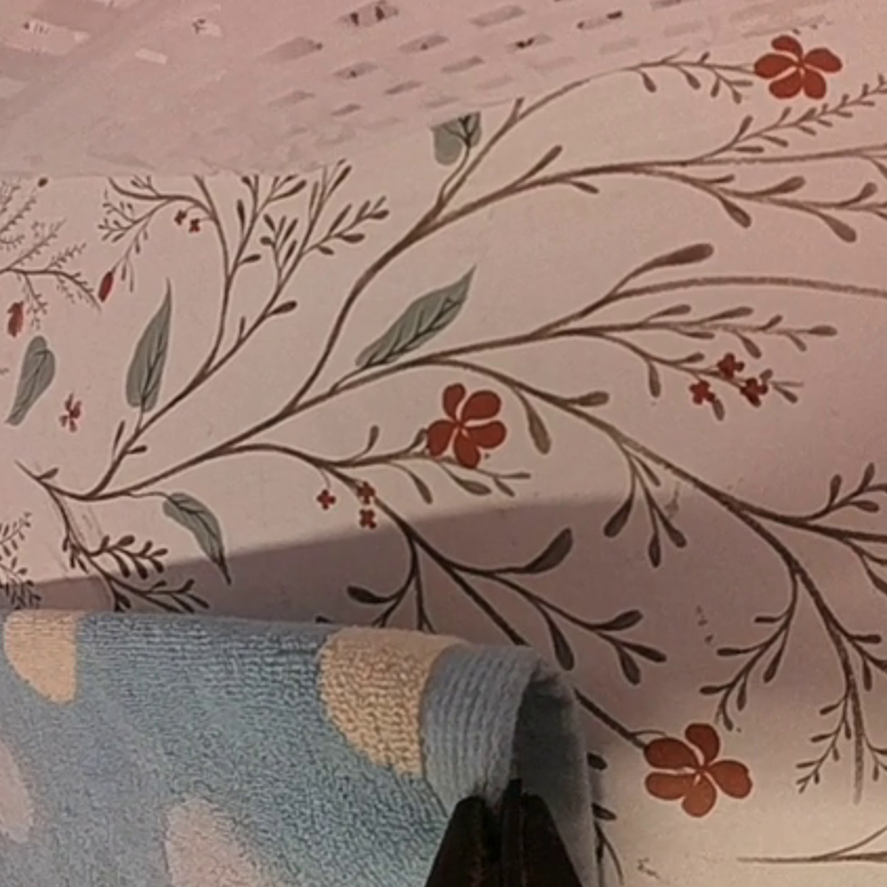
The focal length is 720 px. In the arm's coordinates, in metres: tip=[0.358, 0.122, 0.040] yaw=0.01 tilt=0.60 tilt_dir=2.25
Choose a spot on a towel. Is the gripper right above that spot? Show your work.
Towel: at (160, 789)
Where the gripper would land: (549, 771)
Error right in the picture ≈ -0.105 m
Error up in the picture ≈ -0.029 m
Picture right, in the arm's axes = (cos(yaw), sin(yaw)) = (cos(0.01), sin(0.01)) = (1.000, 0.010)
Picture up, in the arm's axes = (-sin(yaw), cos(yaw)) = (-0.010, 1.000)
Move = error right × picture right + error up × picture up = -0.105 × (1.000, 0.010) + (-0.029) × (-0.010, 1.000) = (-0.105, -0.030) m
Goal = tip + move = (0.358, 0.122) + (-0.105, -0.030) = (0.253, 0.092) m
Length of the move = √((-0.105)² + (-0.030)²) = 0.109 m
Lined up (within 0.02 m)? 0.109 ≥ 0.02, so no
